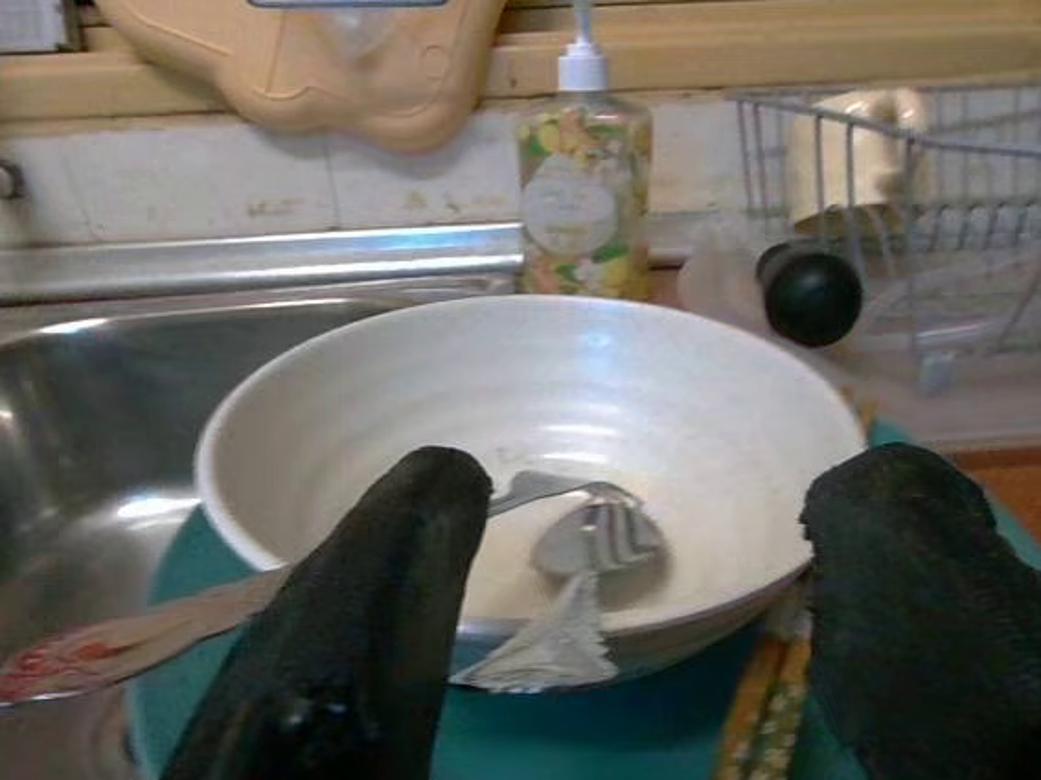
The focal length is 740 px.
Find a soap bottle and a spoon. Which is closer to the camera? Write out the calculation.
Soap bottle: at (585, 138), depth ≈ 41.6 cm
Spoon: at (83, 659), depth ≈ 10.7 cm
Comparison: 10.7 < 41.6
Answer: spoon
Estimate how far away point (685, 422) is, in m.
0.229
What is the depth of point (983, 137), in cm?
55.0
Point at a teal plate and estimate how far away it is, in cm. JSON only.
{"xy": [594, 769], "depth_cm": 16.7}
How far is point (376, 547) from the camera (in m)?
0.076
